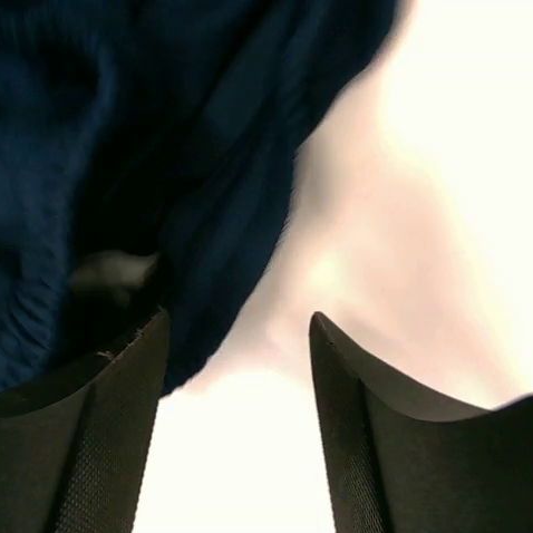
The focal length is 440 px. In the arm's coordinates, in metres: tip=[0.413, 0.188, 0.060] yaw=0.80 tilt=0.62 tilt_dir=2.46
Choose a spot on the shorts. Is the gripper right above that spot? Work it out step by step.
Shorts: at (89, 167)
Spot straight below the gripper: (243, 288)
Gap right in the picture ≈ -0.052 m
Gap up in the picture ≈ 0.051 m
Picture right, in the arm's axes = (cos(yaw), sin(yaw)) = (cos(0.80), sin(0.80)) = (0.697, 0.717)
Picture up, in the arm's axes = (-sin(yaw), cos(yaw)) = (-0.717, 0.697)
Move = gap right * picture right + gap up * picture up = -0.052 * (0.697, 0.717) + 0.051 * (-0.717, 0.697) = (-0.073, -0.002) m
New position = tip + move = (0.413, 0.188) + (-0.073, -0.002) = (0.340, 0.186) m
Length of the move = sqrt((-0.073)^2 + (-0.002)^2) = 0.073 m
Lined up (within 0.02 m)? 0.073 >= 0.02, so no
